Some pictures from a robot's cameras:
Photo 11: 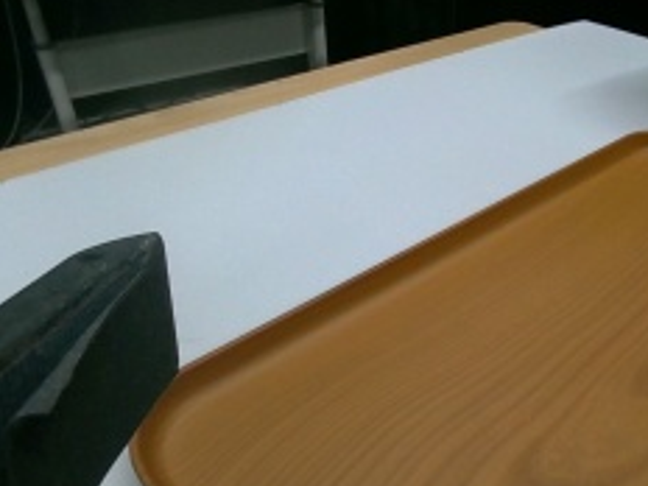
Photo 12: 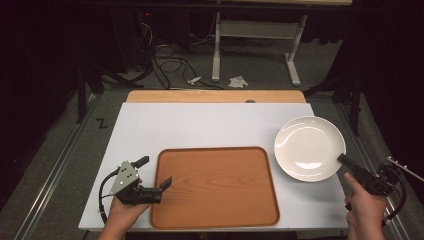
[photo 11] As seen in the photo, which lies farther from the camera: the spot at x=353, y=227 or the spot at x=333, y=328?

The spot at x=353, y=227.

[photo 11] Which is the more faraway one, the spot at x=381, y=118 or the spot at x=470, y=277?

The spot at x=381, y=118.

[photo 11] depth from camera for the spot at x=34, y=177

420 mm.

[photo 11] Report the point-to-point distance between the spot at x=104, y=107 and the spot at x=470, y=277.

1647 mm.

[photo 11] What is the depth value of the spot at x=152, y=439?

230 mm.

